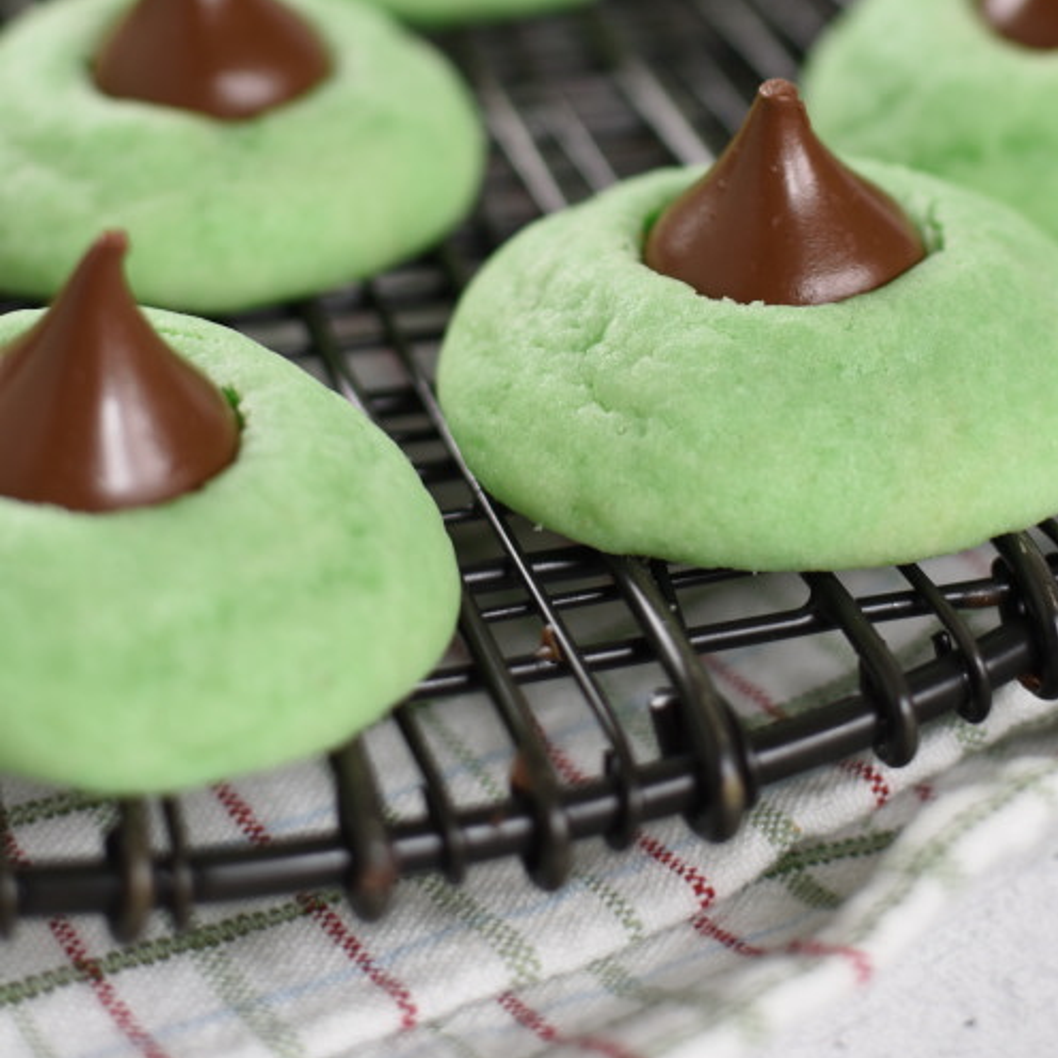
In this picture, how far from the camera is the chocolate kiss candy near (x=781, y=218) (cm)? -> 28.4 centimetres
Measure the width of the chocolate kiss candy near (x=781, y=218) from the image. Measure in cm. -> 2.0 centimetres
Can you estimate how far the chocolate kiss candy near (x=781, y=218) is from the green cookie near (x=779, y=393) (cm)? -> 1.6 centimetres
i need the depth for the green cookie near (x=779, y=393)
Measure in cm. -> 27.6 centimetres
